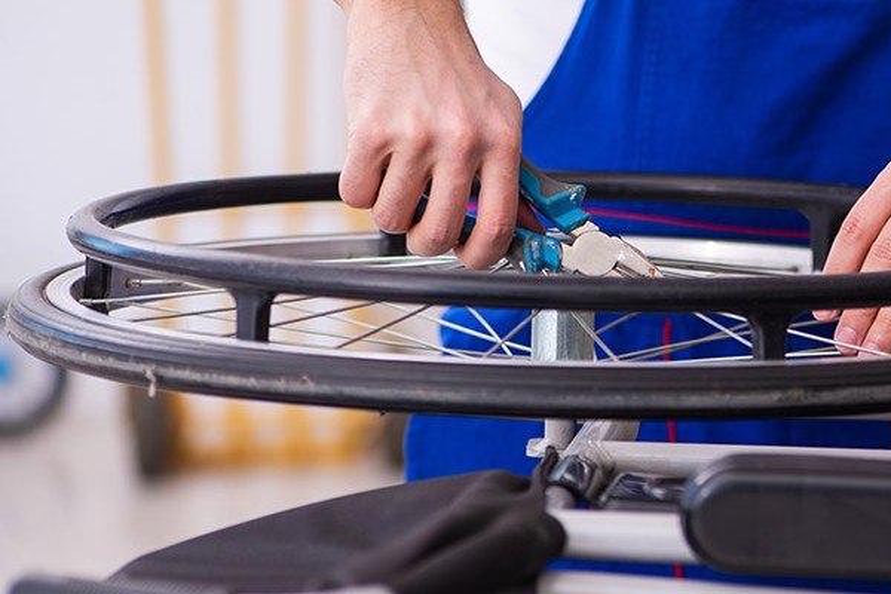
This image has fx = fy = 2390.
1. The spot at pixel (833, 128) or the blue tool handle located at (523, 239): which one is nearer the camera?
blue tool handle located at (523, 239)
2. Taking 90 centimeters as the threshold, is the pliers beyond it from the camera? Yes or no?
Yes.
3. How far is the spot at pixel (836, 49) located from the blue tool handle located at (523, 239) in centimeters? Number only.
41
4. I'd like the distance from the camera to the spot at pixel (608, 400). Give it in centimeters. Number only.
108
5. Could you work out the distance between the pliers located at (572, 224) and the spot at pixel (569, 94) in centimeters? Number only.
36
6. What's the camera's distance to the spot at pixel (836, 49) in centimeters? Number only.
166
